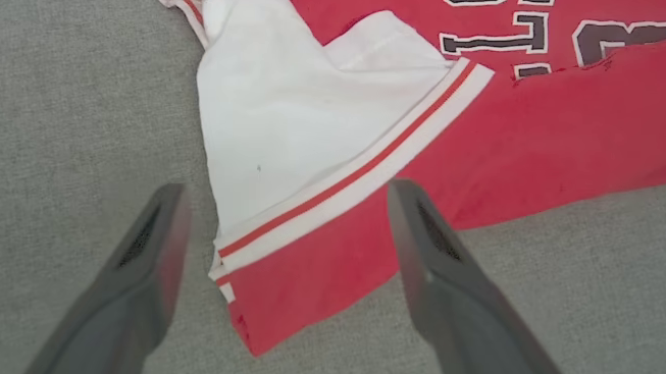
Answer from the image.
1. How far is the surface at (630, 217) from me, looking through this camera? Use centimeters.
~28 cm.
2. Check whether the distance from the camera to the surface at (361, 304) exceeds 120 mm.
Yes.
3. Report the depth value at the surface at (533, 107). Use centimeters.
~26 cm.
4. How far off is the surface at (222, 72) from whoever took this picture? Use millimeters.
~232 mm.
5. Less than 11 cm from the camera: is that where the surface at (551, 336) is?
No.
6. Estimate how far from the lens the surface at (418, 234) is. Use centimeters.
~9 cm.
